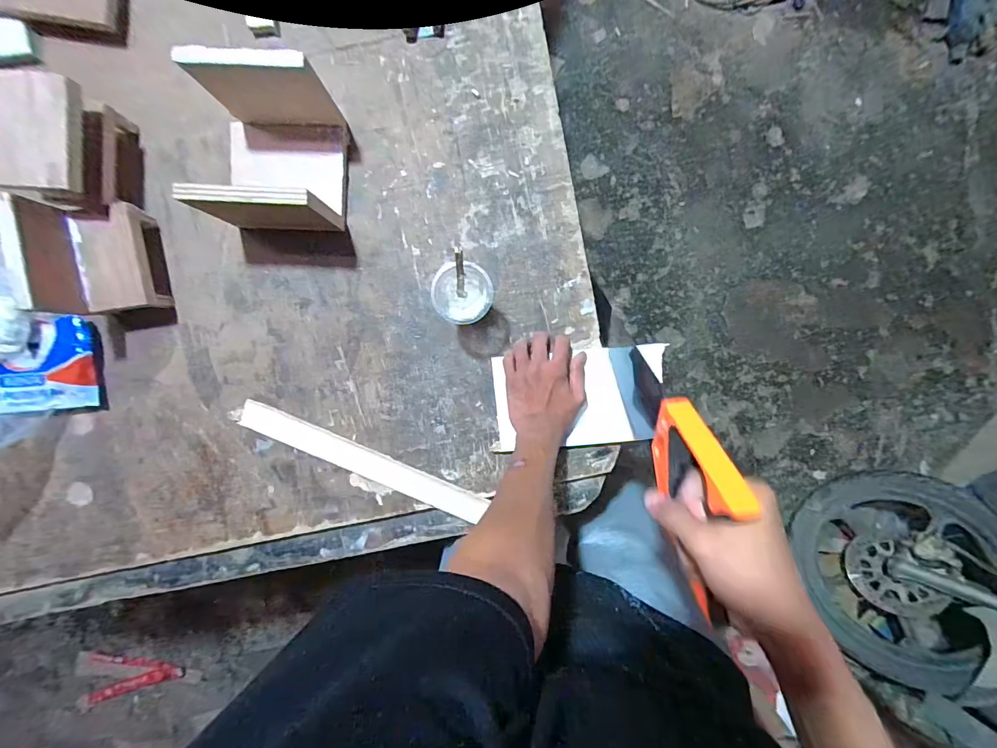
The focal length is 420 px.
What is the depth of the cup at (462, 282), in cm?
53.7
